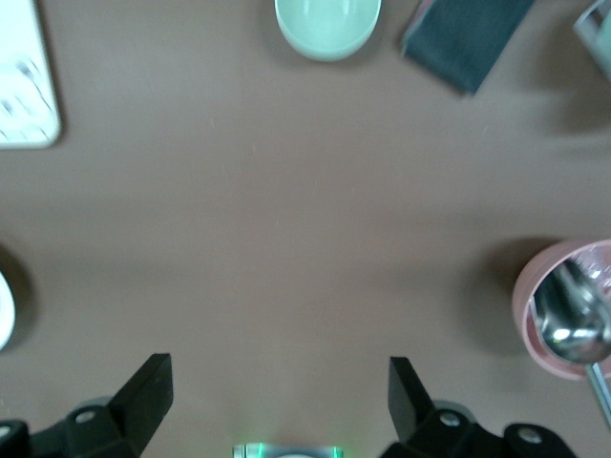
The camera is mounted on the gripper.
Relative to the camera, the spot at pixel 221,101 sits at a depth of 496 mm.
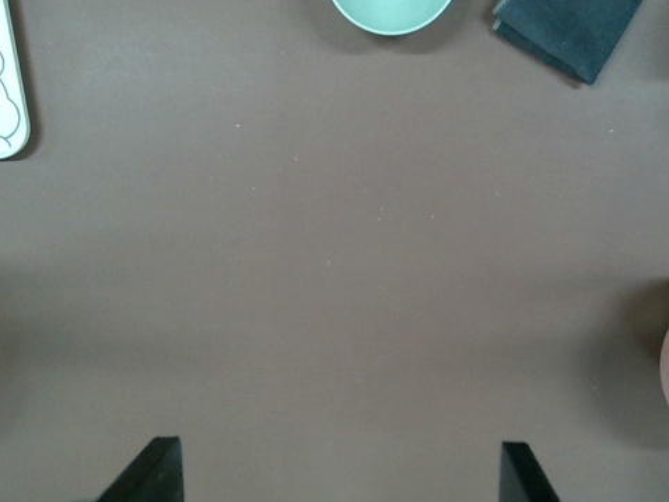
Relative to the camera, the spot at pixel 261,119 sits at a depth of 549 mm.
